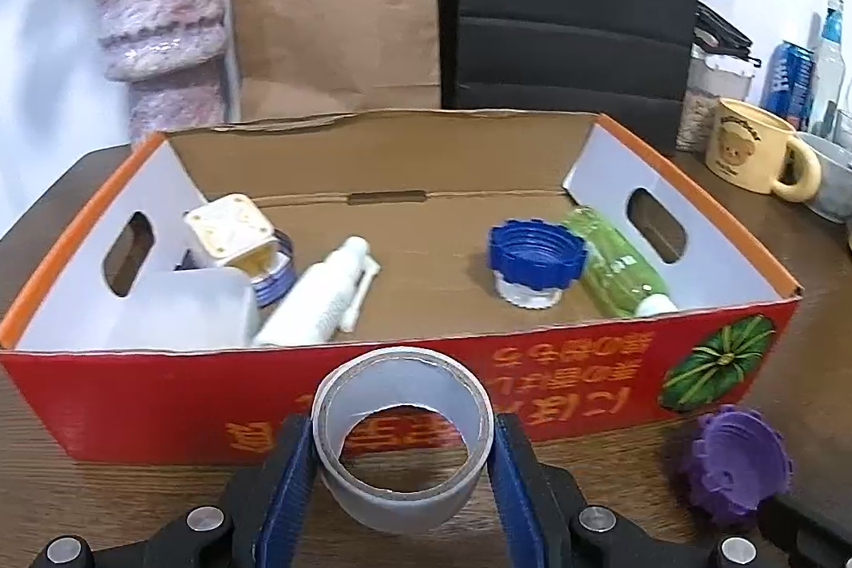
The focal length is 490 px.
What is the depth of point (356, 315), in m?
0.252
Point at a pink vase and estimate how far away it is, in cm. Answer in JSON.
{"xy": [160, 7], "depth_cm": 33.5}
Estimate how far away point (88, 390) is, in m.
0.144
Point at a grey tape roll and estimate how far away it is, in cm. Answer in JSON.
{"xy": [404, 442], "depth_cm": 18.1}
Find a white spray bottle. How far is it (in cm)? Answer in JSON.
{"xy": [324, 295], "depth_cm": 22.9}
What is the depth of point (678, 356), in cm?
16.5
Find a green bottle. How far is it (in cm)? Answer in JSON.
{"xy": [620, 263], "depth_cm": 24.4}
